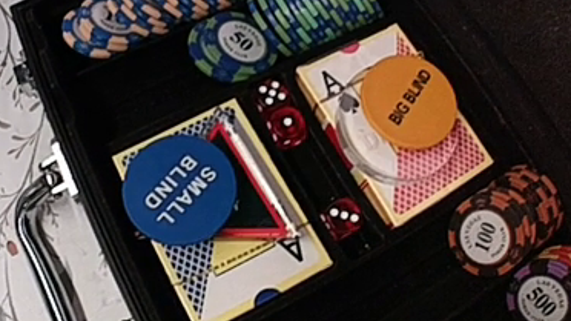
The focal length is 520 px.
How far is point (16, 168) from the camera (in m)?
0.263
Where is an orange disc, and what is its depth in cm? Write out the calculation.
Location: (405, 94)
Opposite edges: (373, 66), (444, 137)
Size in the image = sqrt((444 - 373)^2 + (137 - 66)^2) = 100 px
Physical size ≈ 4.7 cm
Distance from the camera = focal length * physical size / size in the image = 520 * 4.7 / 100 = 24.4 cm
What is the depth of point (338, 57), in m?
0.258
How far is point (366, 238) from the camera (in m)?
0.230
